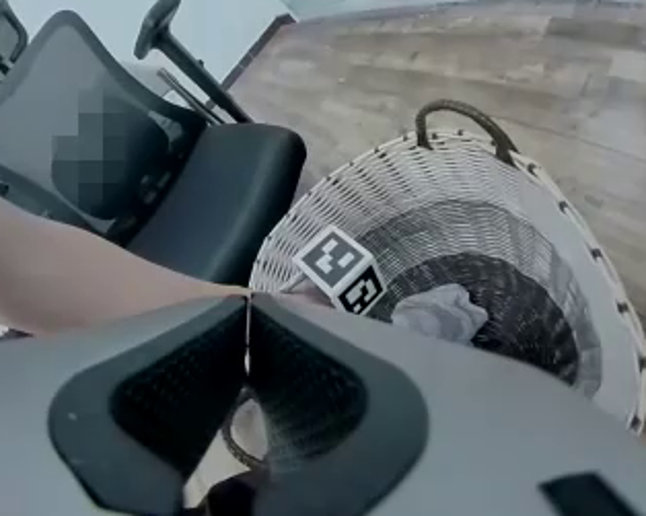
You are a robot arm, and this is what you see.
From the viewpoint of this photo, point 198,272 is 19.4 in away.
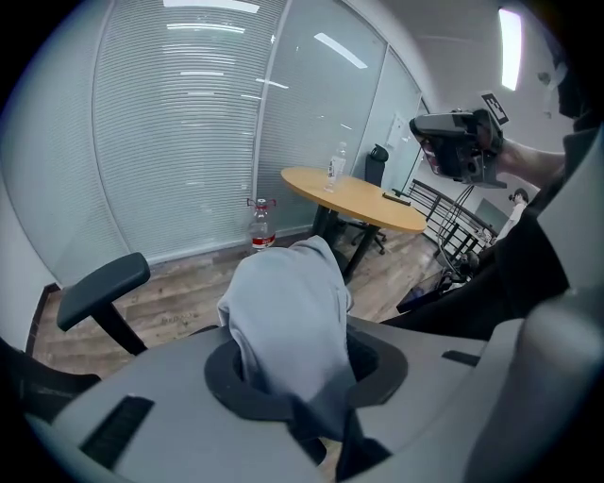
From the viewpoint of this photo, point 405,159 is 73.7 in away.
